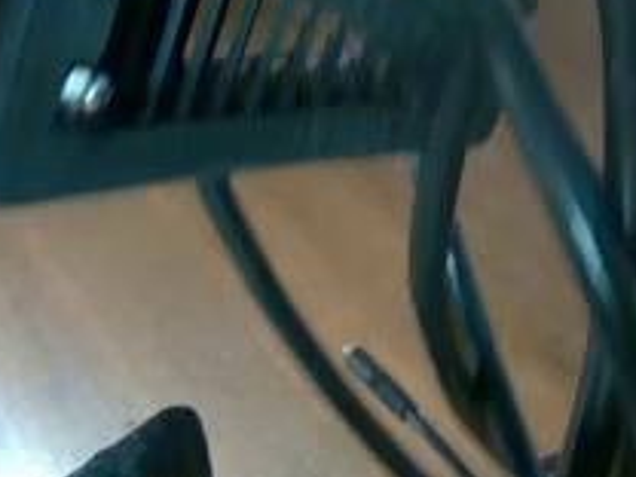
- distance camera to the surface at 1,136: 14.6 cm
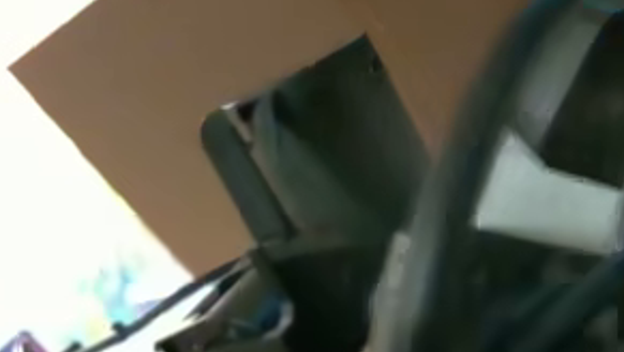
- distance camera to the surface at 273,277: 26.6 cm
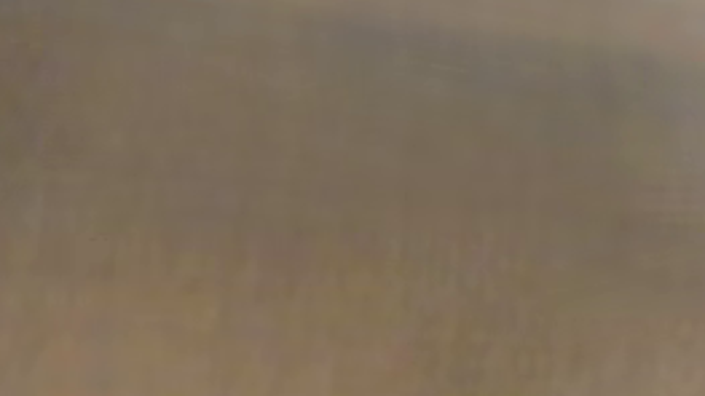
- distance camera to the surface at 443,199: 42.6 cm
